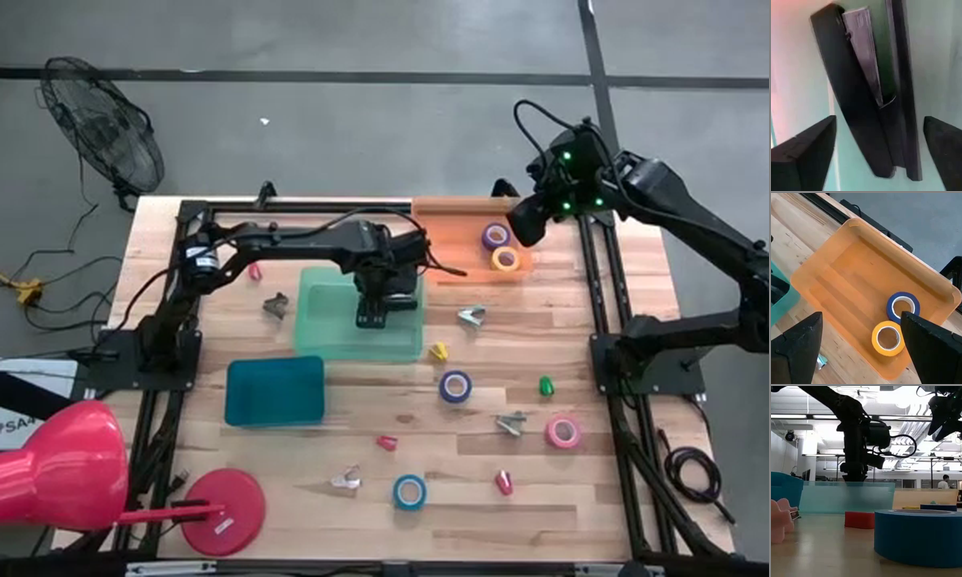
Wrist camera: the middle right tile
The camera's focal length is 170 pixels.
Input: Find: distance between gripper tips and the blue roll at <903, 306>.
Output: 25.9 centimetres
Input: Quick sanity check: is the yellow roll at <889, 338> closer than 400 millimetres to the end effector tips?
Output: Yes
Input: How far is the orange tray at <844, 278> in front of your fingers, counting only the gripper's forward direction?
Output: 27.1 centimetres
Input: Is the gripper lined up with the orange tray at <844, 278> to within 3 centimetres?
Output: No
